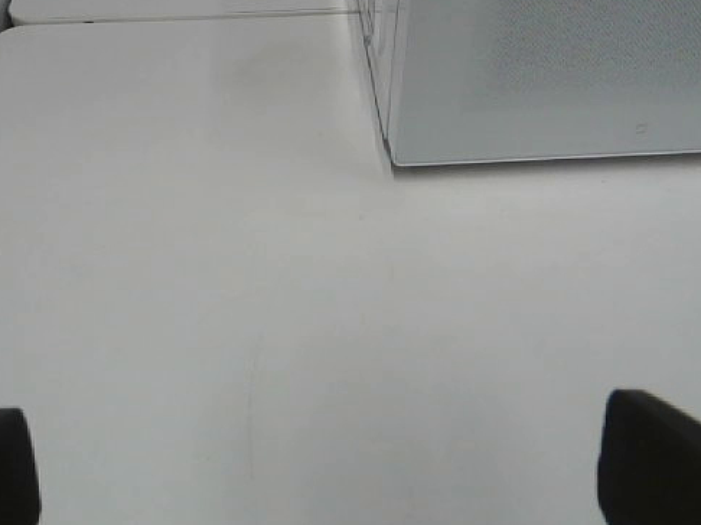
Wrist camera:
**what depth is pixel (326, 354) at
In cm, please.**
approximately 43 centimeters

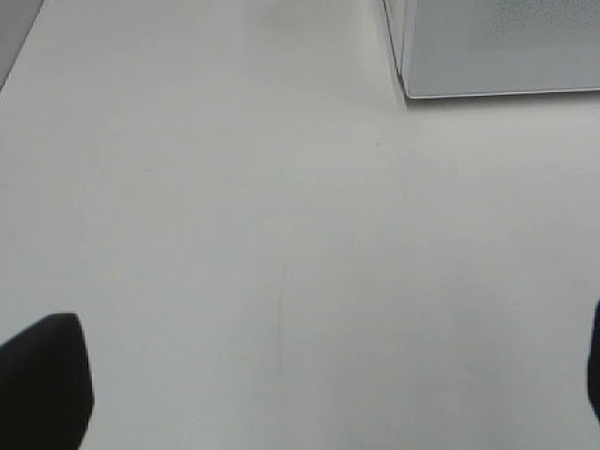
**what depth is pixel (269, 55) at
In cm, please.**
approximately 58 centimeters

